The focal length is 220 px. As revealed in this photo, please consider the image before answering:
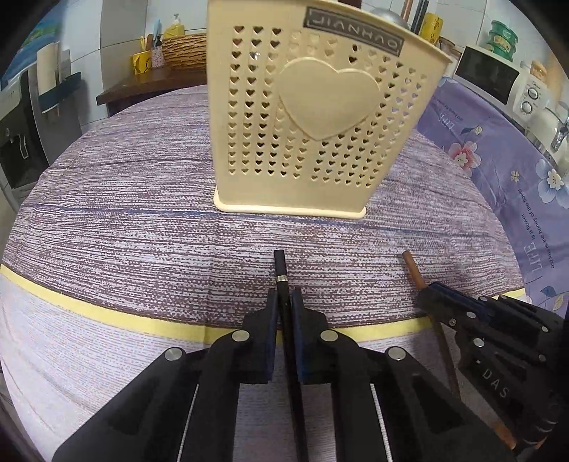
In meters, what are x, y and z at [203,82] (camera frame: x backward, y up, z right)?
(-0.497, 0.470, -0.244)

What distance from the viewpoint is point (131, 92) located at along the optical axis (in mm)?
448

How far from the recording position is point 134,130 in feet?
0.767

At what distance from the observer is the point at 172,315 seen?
114 mm

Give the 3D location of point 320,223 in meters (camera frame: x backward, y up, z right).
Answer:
(-0.176, 0.012, 0.029)

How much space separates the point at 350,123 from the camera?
0.112 metres

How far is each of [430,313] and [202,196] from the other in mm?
202

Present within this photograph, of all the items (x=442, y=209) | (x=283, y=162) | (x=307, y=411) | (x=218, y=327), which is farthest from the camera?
(x=442, y=209)

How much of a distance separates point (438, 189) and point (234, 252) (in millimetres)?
290

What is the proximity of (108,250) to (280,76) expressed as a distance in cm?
16.7

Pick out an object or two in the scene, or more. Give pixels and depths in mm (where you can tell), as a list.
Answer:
- microwave (498,82)
- yellow band (89,306)
- cream plastic utensil holder (313,117): 110 mm
- purple striped cloth (125,220): 146 mm
- black chopstick (281,267): 140 mm
- brown chopstick (413,270): 153 mm

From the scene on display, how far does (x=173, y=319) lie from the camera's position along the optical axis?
11.3 centimetres

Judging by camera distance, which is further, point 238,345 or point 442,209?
point 442,209

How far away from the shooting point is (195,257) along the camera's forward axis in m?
0.140

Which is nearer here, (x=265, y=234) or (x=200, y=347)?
(x=200, y=347)

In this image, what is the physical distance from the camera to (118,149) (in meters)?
0.204

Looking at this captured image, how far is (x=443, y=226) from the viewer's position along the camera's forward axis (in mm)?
208

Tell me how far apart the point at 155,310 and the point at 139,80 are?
80.8 centimetres
